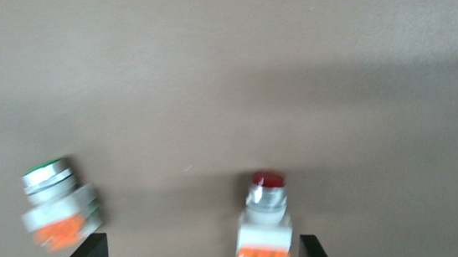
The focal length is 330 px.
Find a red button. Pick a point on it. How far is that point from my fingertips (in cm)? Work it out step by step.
Where the fingertips would meet: pixel (203, 252), depth ≈ 16.4 cm
Red button: pixel (265, 231), depth ≈ 22.5 cm
Ahead = object depth − fingertip depth = 22.5 − 16.4 = 6.1 cm
Right of the fingertips ≈ 4.0 cm
Down from the fingertips ≈ 0.8 cm
Straight-line distance = √(ahead² + right² + down²) = √(6.1² + 4.0² + 0.8²) = 7.3 cm
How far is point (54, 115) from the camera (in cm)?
24.7
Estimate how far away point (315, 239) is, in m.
0.140
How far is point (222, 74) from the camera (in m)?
0.235
